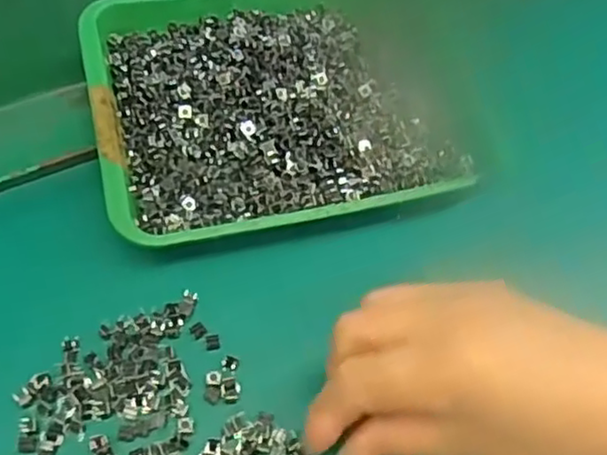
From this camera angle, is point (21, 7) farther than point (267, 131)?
Yes

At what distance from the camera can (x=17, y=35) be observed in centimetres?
43.7

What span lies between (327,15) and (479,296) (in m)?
0.23

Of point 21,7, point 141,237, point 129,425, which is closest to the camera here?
point 129,425

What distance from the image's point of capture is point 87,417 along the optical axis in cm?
28.6

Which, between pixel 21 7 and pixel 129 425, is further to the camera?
pixel 21 7

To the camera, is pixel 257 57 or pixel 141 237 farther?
pixel 257 57

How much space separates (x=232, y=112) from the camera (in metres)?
0.36

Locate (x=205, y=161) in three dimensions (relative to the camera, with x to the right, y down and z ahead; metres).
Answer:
(-0.051, -0.034, 0.348)

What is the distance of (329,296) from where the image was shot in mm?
327

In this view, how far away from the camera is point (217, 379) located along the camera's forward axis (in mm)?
298

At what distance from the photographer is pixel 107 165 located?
33.4cm

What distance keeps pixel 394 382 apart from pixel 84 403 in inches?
5.48

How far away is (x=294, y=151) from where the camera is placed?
13.75 inches

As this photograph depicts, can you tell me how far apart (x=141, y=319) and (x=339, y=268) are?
0.10 m

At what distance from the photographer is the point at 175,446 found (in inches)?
11.00

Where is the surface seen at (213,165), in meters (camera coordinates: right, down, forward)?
(-0.047, -0.032, 0.347)

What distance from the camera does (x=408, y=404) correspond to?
9.13 inches

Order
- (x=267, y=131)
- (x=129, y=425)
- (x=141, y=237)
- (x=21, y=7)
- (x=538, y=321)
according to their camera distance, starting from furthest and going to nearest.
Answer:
(x=21, y=7) > (x=267, y=131) > (x=141, y=237) > (x=129, y=425) > (x=538, y=321)

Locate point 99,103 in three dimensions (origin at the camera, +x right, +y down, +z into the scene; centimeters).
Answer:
(-10.7, -6.5, 35.1)

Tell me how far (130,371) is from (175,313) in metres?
0.03

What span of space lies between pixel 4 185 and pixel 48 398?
4.94 inches

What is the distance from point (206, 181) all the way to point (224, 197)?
1.3 centimetres
